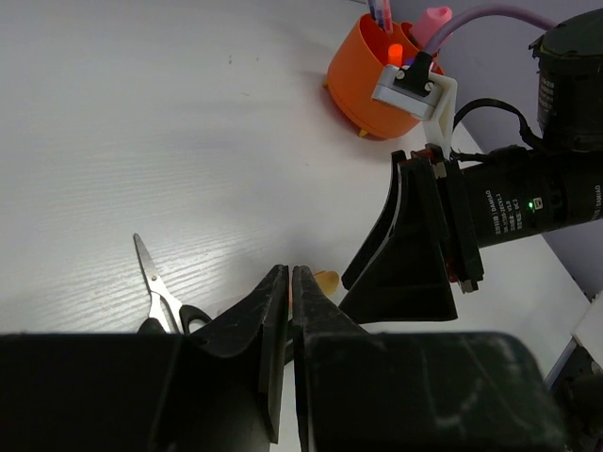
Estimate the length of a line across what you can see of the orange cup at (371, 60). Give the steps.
Real size ~ 14.3 cm
Edge pixels: (371, 134), (372, 20)
Apparent size = sqrt((372 - 371)**2 + (134 - 20)**2) = 114 px
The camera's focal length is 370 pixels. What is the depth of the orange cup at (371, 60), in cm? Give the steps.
Distance from the camera = focal length * real size / apparent size = 370 * 14.3 / 114 = 46.4 cm
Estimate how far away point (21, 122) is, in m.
0.273
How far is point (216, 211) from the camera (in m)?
0.323
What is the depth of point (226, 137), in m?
0.372
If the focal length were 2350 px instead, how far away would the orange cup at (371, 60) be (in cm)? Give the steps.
Distance from the camera = focal length * real size / apparent size = 2350 * 14.3 / 114 = 294.8 cm
